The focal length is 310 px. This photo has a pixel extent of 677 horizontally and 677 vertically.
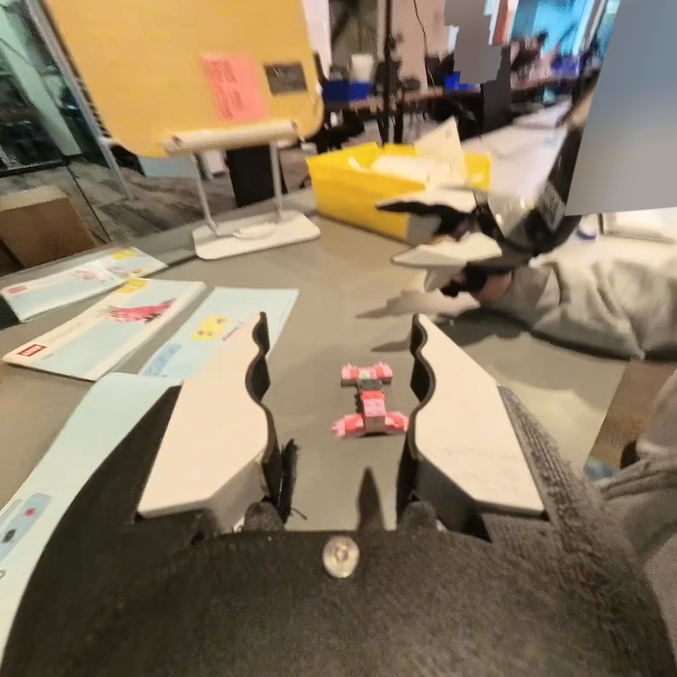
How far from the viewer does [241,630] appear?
42 mm

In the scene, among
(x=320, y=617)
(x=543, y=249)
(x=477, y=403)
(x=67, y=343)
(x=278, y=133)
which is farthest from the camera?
(x=278, y=133)

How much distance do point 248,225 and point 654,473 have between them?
64.6 centimetres

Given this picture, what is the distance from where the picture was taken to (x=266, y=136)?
51.0 cm

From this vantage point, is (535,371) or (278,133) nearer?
(535,371)

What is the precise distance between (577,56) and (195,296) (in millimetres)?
6849

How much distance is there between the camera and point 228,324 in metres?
0.386

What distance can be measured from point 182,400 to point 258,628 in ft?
0.195

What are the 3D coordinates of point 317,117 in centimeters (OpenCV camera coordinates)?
(-3.7, -39.4, 56.0)

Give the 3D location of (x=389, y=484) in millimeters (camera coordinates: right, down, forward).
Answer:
(38, 108, 224)

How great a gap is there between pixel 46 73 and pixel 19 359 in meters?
5.732

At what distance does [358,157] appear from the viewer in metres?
0.689

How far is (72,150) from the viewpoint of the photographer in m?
4.942

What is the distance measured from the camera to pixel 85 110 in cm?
296.8

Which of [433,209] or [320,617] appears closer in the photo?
[320,617]

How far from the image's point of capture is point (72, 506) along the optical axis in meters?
0.061

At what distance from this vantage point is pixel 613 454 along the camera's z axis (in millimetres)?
858

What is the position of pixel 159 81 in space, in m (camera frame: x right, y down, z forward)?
(-0.245, -0.352, 0.434)

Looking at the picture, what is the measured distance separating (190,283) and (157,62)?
292 millimetres

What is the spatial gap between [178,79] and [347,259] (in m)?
0.340

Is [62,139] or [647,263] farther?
[62,139]

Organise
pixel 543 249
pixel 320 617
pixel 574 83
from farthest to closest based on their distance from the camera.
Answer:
pixel 574 83 > pixel 543 249 > pixel 320 617

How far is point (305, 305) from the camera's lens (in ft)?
1.353
